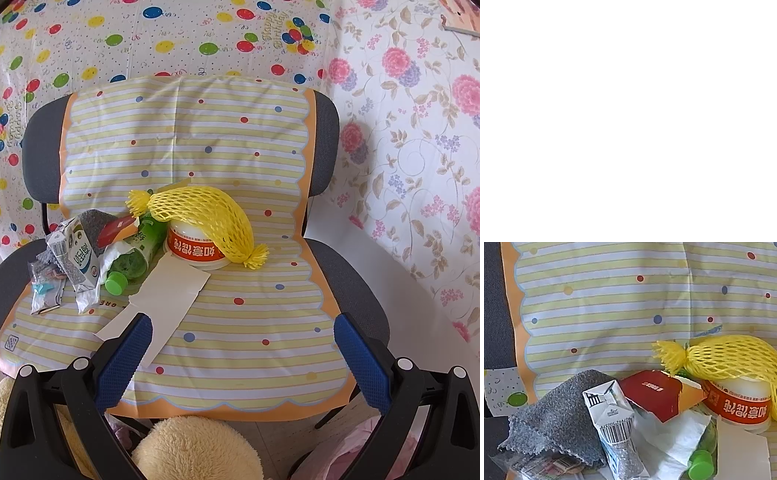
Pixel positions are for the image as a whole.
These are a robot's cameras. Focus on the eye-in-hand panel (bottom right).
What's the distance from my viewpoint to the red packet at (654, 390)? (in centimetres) Around 36.3 cm.
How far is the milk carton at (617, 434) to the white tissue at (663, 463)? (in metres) Around 0.081 m.
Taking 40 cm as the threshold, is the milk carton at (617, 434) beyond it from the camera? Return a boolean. False
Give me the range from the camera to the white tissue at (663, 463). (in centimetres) Around 29.1 cm.
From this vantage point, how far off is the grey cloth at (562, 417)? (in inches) Around 13.4 in.
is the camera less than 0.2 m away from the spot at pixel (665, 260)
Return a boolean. False
